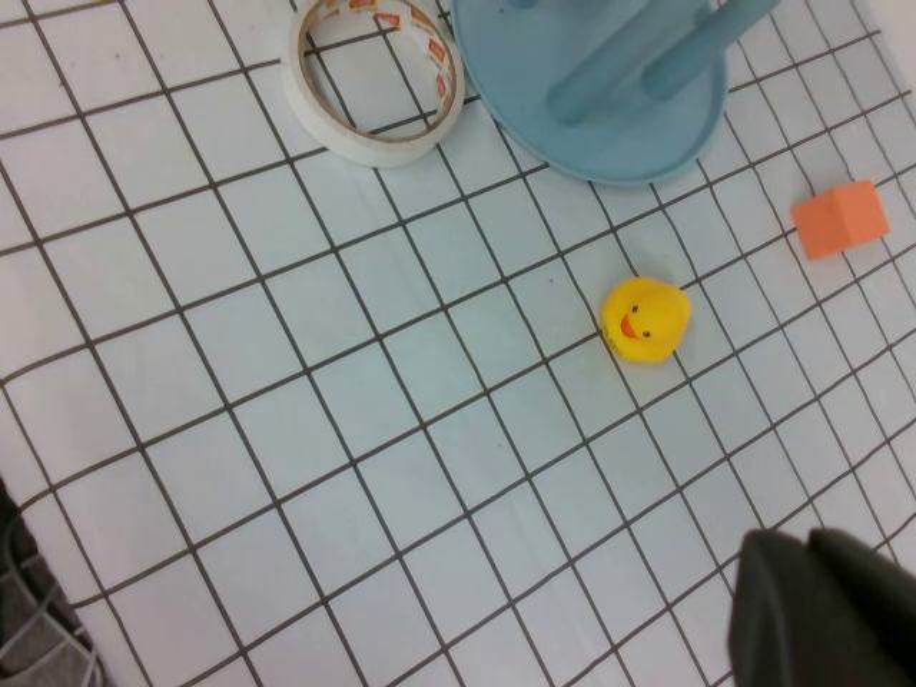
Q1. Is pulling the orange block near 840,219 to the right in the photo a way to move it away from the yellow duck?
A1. yes

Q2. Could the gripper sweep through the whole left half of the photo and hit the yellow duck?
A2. no

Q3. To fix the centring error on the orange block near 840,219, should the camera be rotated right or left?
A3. right

